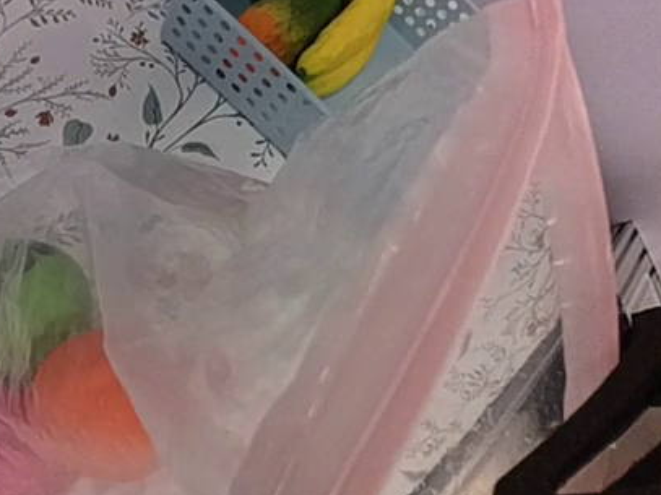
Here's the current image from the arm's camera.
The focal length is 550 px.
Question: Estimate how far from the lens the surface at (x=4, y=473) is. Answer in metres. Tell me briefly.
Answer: The camera sees the surface at (x=4, y=473) at a depth of 0.248 metres.

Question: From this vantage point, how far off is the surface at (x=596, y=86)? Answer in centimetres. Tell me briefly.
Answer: The camera sees the surface at (x=596, y=86) at a depth of 57.9 centimetres.

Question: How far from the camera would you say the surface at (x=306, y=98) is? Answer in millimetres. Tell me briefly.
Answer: Measured from the camera, the surface at (x=306, y=98) is 337 millimetres away.

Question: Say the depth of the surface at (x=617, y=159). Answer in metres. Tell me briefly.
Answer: The range from the camera to the surface at (x=617, y=159) is 0.619 metres.

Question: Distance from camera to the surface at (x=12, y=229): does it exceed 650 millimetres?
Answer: no

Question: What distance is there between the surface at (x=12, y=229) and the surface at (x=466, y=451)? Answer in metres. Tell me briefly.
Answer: The real-world distance between the surface at (x=12, y=229) and the surface at (x=466, y=451) is approximately 0.388 metres.

